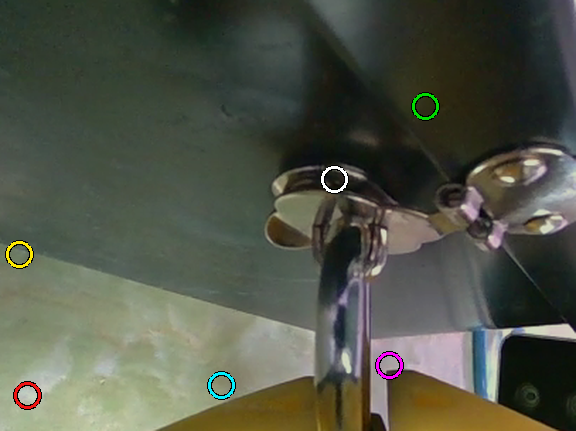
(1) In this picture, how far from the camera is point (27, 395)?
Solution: 11.7 cm.
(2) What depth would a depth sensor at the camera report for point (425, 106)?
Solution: 6.1 cm.
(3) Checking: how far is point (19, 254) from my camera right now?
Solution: 11.6 cm.
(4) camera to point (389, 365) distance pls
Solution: 26.3 cm.
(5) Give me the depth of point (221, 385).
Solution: 16.5 cm.
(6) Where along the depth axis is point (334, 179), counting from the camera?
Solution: 7.5 cm.
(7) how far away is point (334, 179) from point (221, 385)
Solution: 10.8 cm.
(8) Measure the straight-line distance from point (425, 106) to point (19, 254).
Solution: 9.0 cm.
